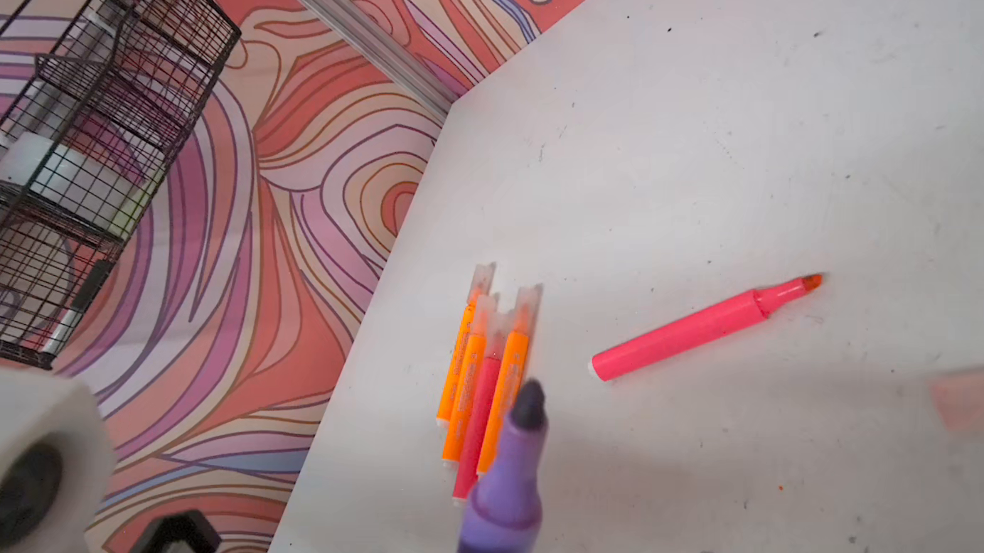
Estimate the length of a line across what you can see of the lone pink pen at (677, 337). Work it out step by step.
True size ≈ 11.8 cm
Edge pixels: (595, 372), (822, 278)
Size in pixels = √((822 − 595)² + (372 − 278)²) = 246 px
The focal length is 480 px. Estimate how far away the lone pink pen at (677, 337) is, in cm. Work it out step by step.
Distance from the camera = focal length × true size / size in pixels = 480 × 11.8 / 246 = 23.0 cm
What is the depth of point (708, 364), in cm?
23.2
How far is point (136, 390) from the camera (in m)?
0.545
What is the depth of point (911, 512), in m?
0.155
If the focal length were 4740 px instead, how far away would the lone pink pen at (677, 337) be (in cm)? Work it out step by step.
Distance from the camera = focal length × true size / size in pixels = 4740 × 11.8 / 246 = 227.4 cm
